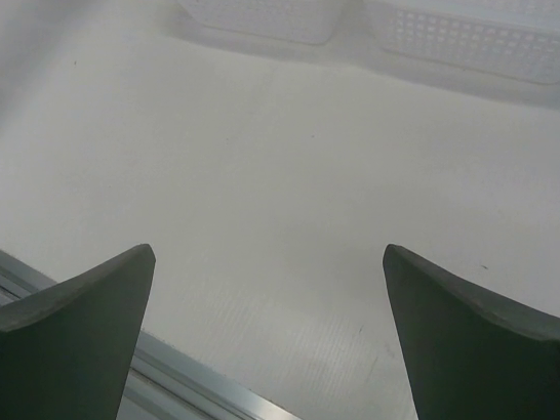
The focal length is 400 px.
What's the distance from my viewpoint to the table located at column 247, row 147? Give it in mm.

453

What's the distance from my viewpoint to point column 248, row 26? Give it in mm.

495

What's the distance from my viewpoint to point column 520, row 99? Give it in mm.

413

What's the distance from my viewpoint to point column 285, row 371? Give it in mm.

348

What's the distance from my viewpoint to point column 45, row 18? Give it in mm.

634

